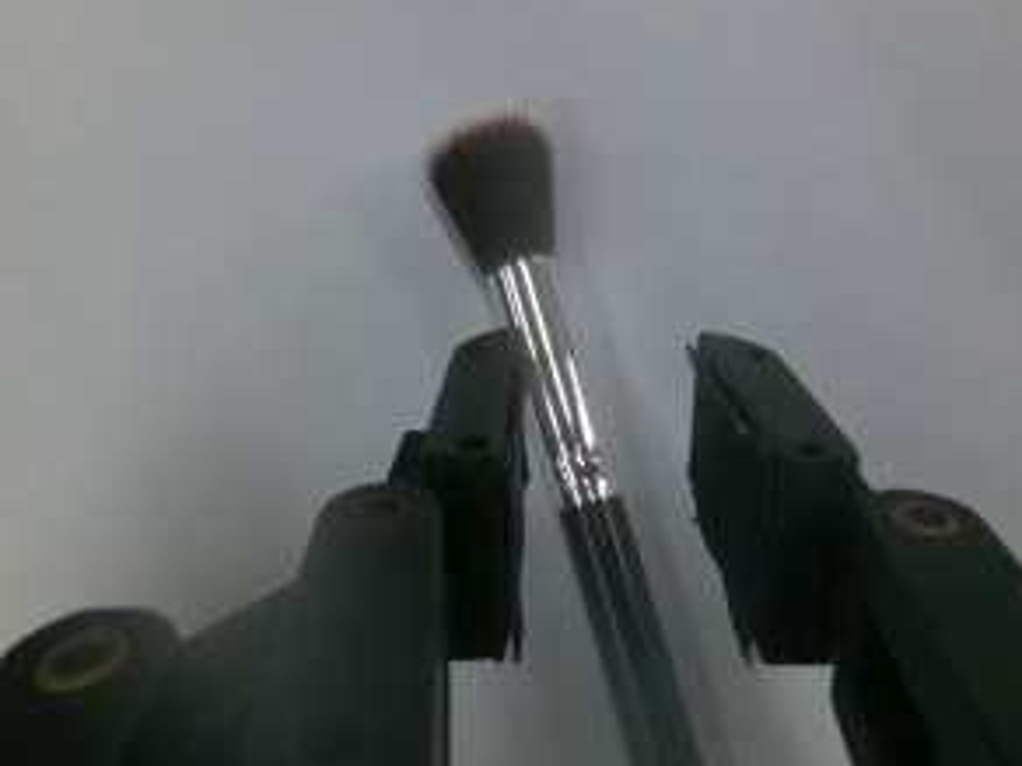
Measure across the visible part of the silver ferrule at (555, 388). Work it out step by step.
True span ≈ 4.5 cm
Endpoints: (519, 262), (588, 500)
Span in pixels = √((588 - 519)² + (500 - 262)²) = 248 px
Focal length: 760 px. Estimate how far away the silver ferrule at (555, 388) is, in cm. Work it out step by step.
Depth = focal length × true span / span in pixels = 760 × 4.5 / 248 = 13.8 cm
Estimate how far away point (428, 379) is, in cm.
15.3
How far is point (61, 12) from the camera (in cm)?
17.9
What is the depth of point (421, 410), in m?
0.152
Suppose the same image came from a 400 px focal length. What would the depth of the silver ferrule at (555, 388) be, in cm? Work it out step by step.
Depth = focal length × true span / span in pixels = 400 × 4.5 / 248 = 7.3 cm
